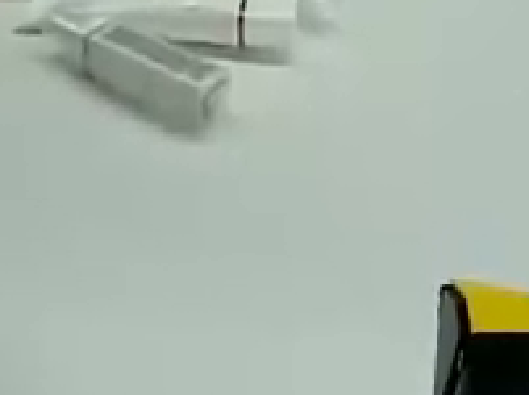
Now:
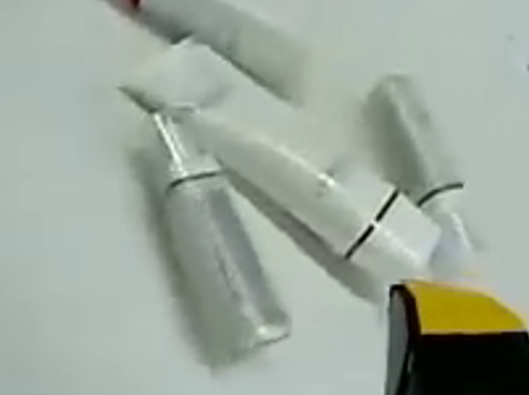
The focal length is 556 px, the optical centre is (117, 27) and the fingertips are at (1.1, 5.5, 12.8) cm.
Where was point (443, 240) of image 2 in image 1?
[300, 2]
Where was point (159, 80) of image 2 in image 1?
[37, 12]
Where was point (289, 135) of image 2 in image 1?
out of view
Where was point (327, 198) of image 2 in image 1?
[198, 12]
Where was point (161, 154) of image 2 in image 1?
[64, 44]
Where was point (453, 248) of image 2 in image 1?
[311, 5]
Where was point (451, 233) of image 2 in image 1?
out of view
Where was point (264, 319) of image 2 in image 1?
[198, 77]
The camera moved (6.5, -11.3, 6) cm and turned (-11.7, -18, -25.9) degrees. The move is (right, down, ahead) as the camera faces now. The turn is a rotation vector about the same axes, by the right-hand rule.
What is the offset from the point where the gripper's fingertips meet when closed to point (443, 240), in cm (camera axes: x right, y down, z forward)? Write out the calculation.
Match in image 1: (300, 2)
Lens distortion: too large to triangulate
Depth by eye ≈ 24.7 cm
Right of the camera ≈ 17.6 cm
Down from the camera ≈ 11.5 cm
Offset = (right, down, depth) - fingertips = (17.6, 11.5, 24.7) - (1.1, 5.5, 12.8) = (16.5, 6.0, 11.9) cm
Would the fingertips close on that exact spot? no
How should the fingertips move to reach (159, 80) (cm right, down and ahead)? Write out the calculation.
Match in image 1: (37, 12)
Lens distortion: small
Without the rotation = (37, 12) rotated by (11.7, 18, 25.9) degrees = (250, -96)
Disparity in y = -96 - 80 = -176 px
Pixels from centre = -96 - 27 = -123 px
Depth = (focal length × move down - pixels from centre × move ahead) / disparity = (556 × (-11.3) - (-123) × 6) / (-176) = (-6282.8 - (-738)) / (-176) = -5544.8 / (-176) = 31.5 cm
Right of the camera = (x - centre x) × depth / focal length = (159 - 117) × 31.5 / 556 = 2.4 cm
Down from the camera = (y - centre y) × depth / focal length = (80 - 27) × 31.5 / 556 = 3.0 cm
Offset = (right, down, depth) - fingertips = (2.4, 3.0, 31.5) - (1.1, 5.5, 12.8) = (1.3, -2.5, 18.7) cm
Would the fingertips close on that exact spot? no
